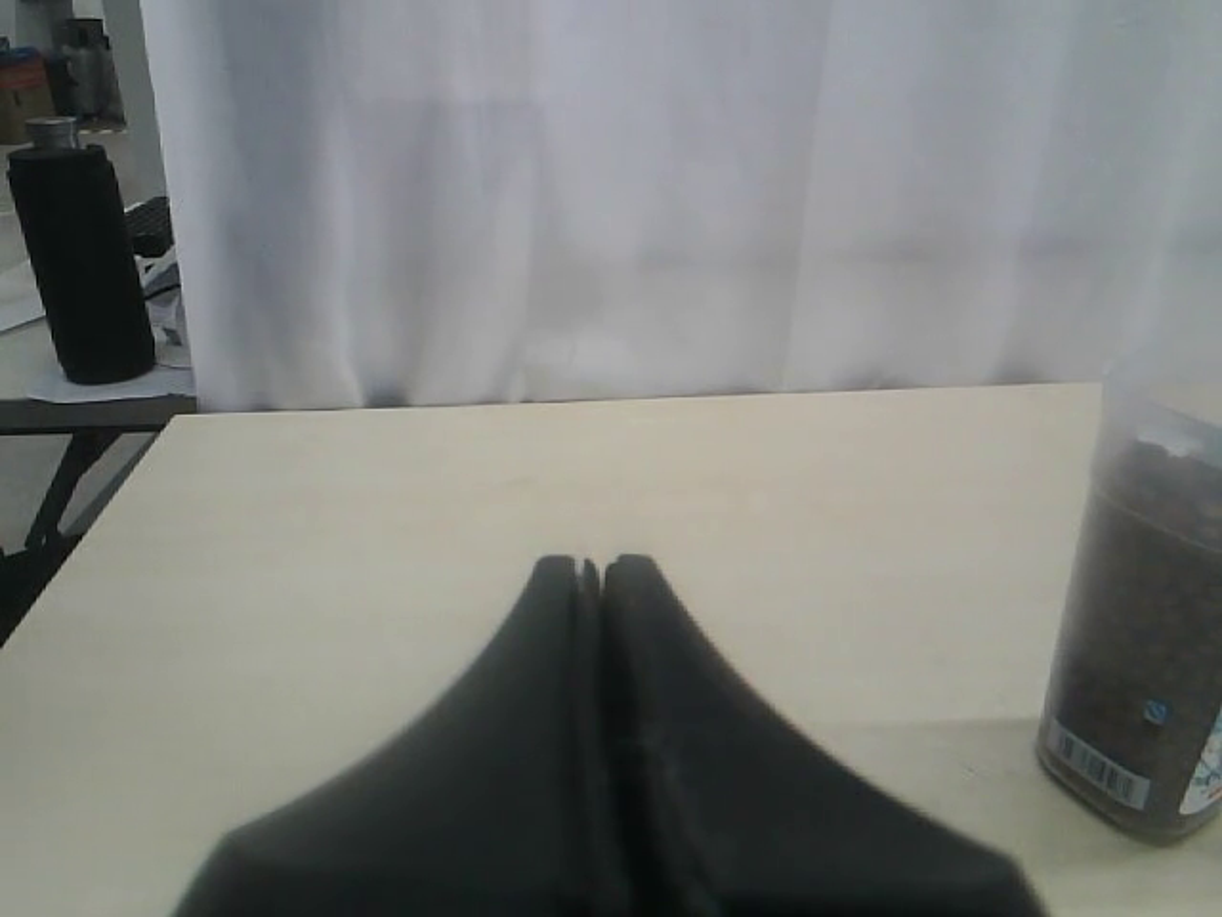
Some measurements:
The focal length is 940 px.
To place the barcode at the black cylinder, the robot would have to move it horizontally to the left in the image.
In terms of distance from the viewer, the barcode is, compared with the black cylinder, closer.
Along the image's vertical axis, the black cylinder is displaced from the barcode in this direction: up.
